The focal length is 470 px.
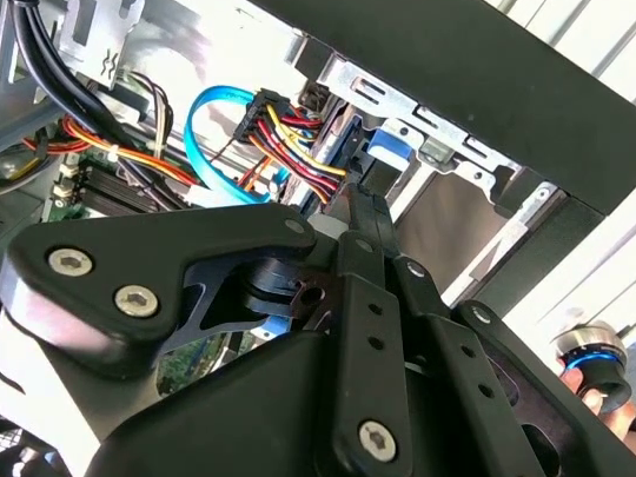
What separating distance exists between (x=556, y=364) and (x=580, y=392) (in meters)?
0.034

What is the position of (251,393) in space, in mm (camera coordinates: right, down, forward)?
(-10, 24, 71)

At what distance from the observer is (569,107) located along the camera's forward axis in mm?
155

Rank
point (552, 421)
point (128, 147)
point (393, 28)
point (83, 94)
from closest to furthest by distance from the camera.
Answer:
point (552, 421) < point (393, 28) < point (83, 94) < point (128, 147)

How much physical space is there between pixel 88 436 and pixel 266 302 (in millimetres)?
57

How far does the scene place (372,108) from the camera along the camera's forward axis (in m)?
0.165

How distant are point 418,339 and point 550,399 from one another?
0.102 feet

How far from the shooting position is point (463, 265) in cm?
20.9

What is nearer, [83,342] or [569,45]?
[83,342]

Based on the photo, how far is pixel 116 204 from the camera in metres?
0.364

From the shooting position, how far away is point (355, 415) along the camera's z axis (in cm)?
6.6

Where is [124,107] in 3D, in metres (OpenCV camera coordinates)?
(-0.139, -0.094, 0.336)

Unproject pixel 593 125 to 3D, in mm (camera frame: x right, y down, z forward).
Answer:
(95, -39, 157)

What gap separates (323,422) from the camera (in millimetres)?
67

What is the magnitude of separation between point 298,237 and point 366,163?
9.0cm

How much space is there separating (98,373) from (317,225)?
0.082m

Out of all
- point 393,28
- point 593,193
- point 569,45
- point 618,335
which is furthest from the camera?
point 618,335

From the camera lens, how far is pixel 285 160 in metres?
0.192

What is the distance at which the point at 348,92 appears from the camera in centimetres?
16.3

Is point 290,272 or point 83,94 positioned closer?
point 290,272

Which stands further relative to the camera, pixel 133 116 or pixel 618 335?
pixel 618 335

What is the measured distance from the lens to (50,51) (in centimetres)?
20.5
